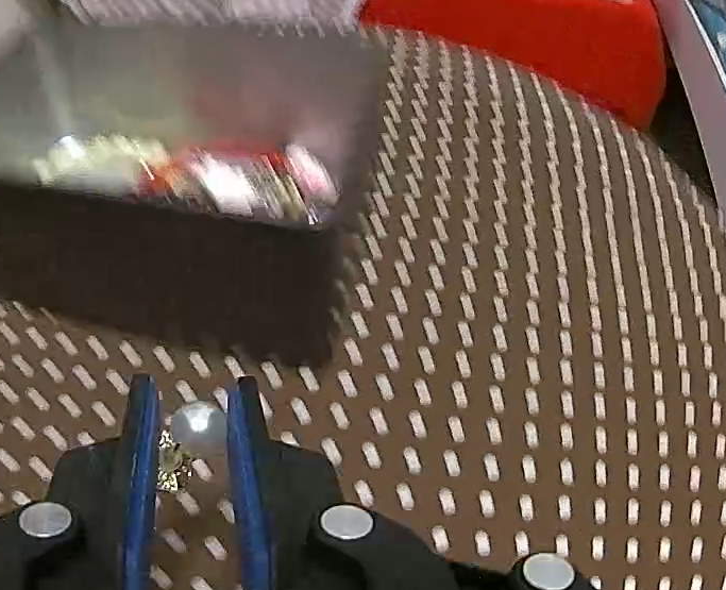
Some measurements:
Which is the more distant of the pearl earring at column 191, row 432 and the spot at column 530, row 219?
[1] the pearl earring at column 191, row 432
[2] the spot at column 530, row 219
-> [2]
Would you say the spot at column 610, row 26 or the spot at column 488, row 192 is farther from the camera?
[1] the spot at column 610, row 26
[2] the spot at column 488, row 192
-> [1]
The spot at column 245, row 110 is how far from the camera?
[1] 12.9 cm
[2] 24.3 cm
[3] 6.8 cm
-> [2]
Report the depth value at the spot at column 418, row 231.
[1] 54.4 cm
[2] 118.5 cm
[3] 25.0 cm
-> [3]
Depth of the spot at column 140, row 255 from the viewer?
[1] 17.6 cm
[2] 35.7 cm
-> [1]
